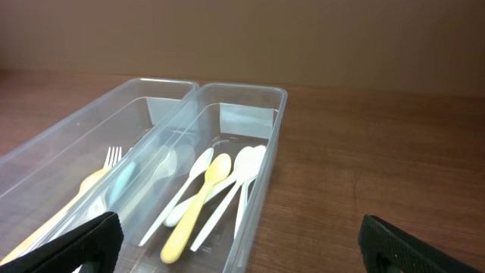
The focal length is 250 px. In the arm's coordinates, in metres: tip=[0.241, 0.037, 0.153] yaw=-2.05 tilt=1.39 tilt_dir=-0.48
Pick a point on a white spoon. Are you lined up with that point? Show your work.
White spoon: at (248, 167)
Where the gripper would land if lowered straight down: below the picture
Offset right in the picture ≈ 0.005 m
Offset up in the picture ≈ 0.192 m
Picture right, in the arm's axes = (cos(yaw), sin(yaw)) = (cos(-2.05), sin(-2.05)) = (-0.461, -0.887)
Picture up, in the arm's axes = (-sin(yaw), cos(yaw)) = (0.887, -0.461)
Move = offset right × picture right + offset up × picture up = 0.005 × (-0.461, -0.887) + 0.192 × (0.887, -0.461) = (0.168, -0.093) m
Goal = tip + move = (0.241, 0.037) + (0.168, -0.093) = (0.409, -0.056) m
Distance to move = √(0.168² + (-0.093)²) = 0.192 m
Lined up (within 0.02 m)? 0.192 ≥ 0.02, so no
